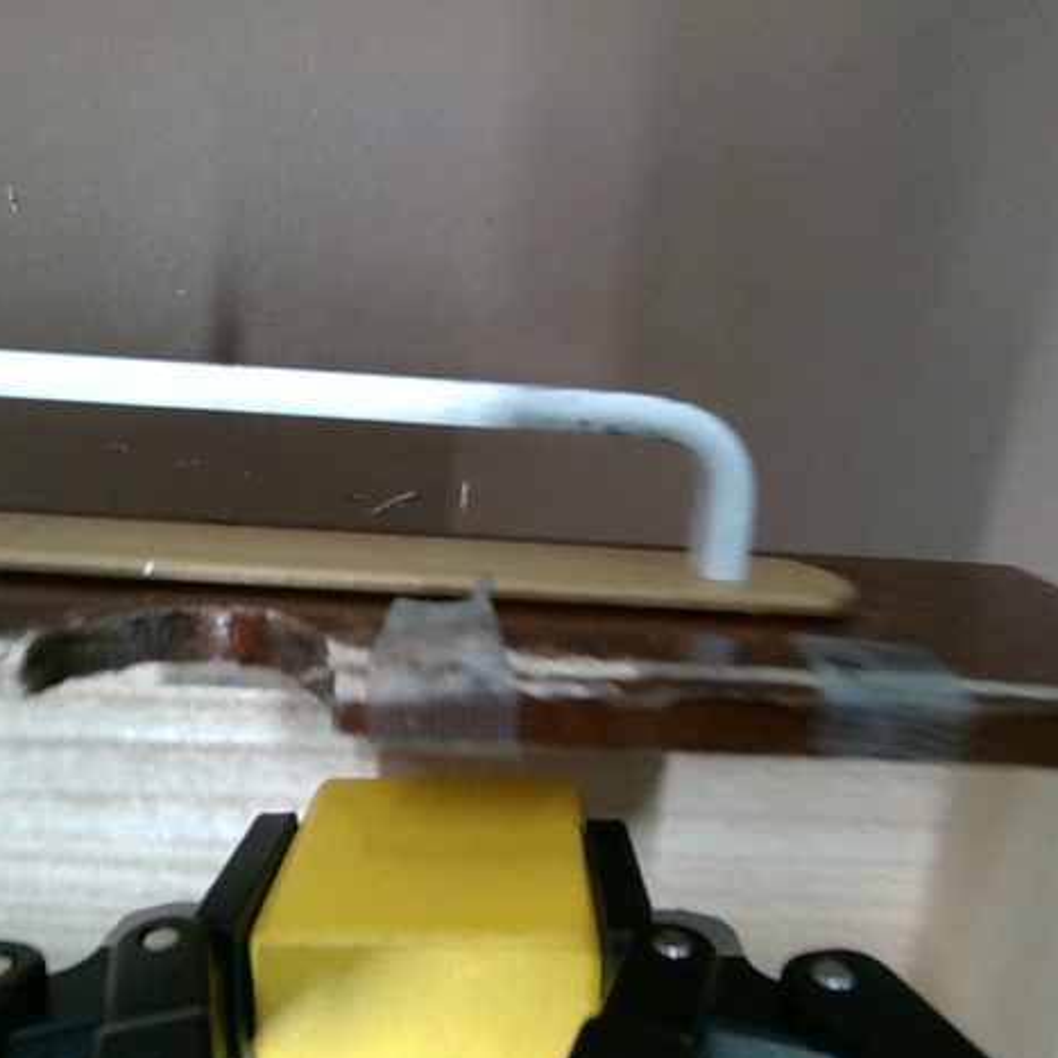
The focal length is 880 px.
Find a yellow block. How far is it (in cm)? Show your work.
Location: (424, 939)
Endpoints: (252, 933), (596, 933)
Apparent size = 596 − 252 = 344 px
True size ≈ 4.7 cm
Depth = focal length × true size / apparent size = 880 × 4.7 / 344 = 12.0 cm
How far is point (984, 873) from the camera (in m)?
0.178
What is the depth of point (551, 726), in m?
0.117
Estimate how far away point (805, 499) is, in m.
0.304
